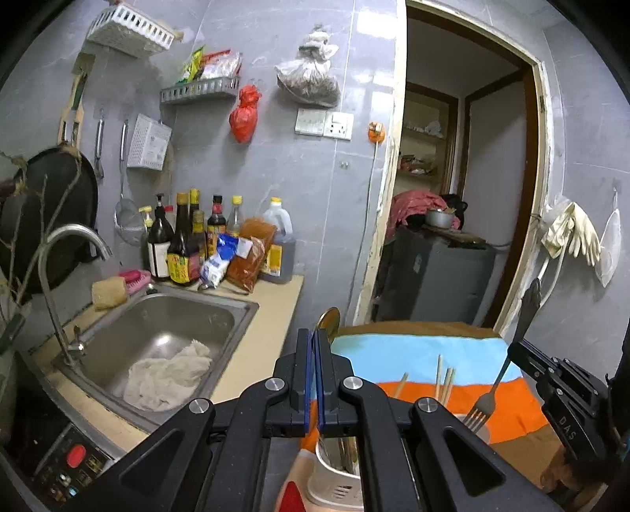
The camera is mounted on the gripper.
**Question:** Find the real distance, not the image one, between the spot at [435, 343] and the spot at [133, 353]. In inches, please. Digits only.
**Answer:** 29.8

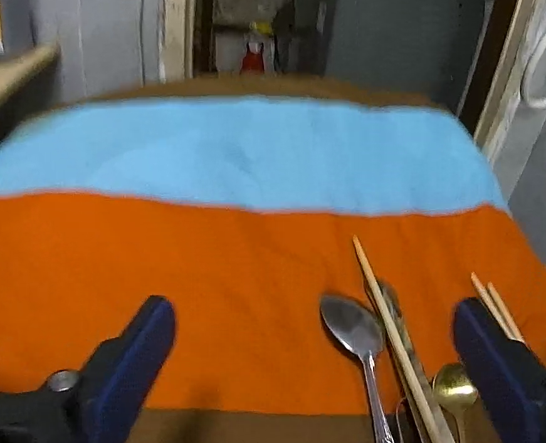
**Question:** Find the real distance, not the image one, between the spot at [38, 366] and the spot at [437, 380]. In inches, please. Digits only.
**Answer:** 8.5

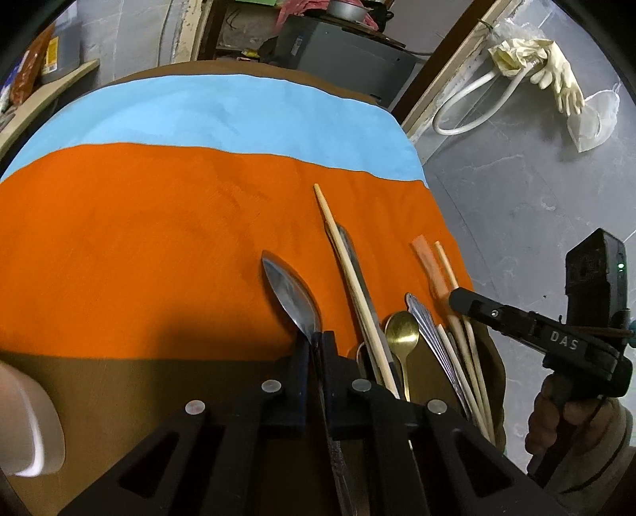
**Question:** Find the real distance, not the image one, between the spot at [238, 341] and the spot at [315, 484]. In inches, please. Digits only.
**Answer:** 3.3

